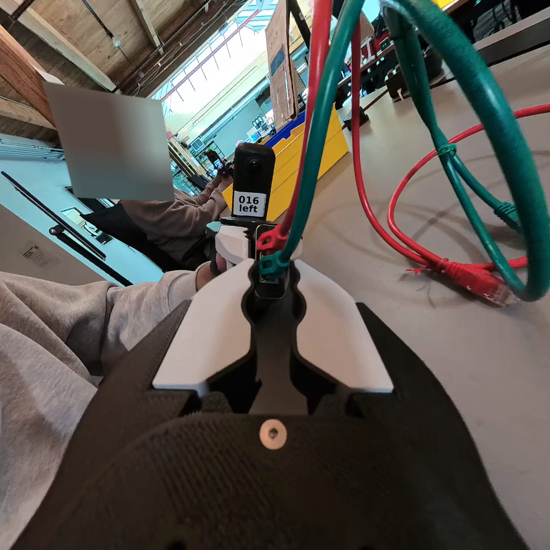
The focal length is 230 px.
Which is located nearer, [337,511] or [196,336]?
[337,511]

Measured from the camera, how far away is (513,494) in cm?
9.2

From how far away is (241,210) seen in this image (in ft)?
0.942

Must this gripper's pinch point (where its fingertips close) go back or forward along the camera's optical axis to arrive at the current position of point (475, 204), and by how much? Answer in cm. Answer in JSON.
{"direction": "forward", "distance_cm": 6.0}

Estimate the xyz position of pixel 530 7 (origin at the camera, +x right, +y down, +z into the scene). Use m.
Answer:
(1.437, -1.506, 1.298)

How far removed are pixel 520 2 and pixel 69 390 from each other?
2.528 m

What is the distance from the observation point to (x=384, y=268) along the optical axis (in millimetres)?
219

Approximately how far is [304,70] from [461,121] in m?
6.198

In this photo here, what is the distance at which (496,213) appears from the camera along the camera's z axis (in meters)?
0.172

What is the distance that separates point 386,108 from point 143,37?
244.31 inches

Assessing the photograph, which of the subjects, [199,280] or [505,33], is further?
[505,33]

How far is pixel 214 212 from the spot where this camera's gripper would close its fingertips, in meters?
0.993

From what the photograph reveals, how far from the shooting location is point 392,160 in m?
0.372

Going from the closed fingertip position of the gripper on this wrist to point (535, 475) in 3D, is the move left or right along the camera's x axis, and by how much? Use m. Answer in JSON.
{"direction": "right", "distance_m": 0.104}

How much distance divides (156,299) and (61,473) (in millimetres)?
316

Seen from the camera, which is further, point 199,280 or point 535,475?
point 199,280

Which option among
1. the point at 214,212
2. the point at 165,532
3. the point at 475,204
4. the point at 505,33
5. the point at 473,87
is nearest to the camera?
the point at 165,532

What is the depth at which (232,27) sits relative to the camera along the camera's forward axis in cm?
498.6

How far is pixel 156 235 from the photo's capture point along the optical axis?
1.119 meters

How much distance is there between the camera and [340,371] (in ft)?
0.224

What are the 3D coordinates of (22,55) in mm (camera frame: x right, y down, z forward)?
(-1436, -1250, 1313)

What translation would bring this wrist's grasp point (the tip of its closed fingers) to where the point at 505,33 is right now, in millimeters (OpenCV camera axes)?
(459, -475, 315)

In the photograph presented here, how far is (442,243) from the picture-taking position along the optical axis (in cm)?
19.8

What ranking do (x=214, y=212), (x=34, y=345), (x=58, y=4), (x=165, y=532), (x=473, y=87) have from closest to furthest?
(x=165, y=532) → (x=473, y=87) → (x=34, y=345) → (x=214, y=212) → (x=58, y=4)

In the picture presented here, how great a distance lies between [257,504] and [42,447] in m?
0.281

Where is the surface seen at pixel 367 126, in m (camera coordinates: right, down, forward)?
(0.243, -0.392, 0.609)
